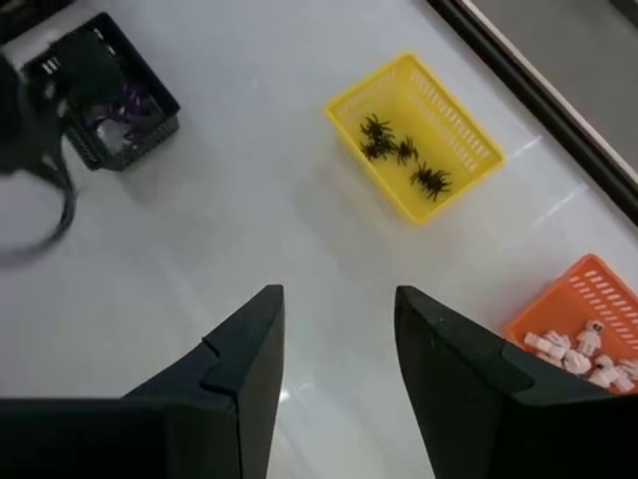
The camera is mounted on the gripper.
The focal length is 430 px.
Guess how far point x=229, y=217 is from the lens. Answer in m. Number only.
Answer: 0.469
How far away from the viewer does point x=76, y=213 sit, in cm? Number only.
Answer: 47.5
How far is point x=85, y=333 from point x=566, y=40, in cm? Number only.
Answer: 162.9
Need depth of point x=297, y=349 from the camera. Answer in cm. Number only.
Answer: 43.6
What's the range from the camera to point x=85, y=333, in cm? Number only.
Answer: 44.5
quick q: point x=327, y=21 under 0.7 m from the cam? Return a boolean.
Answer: true
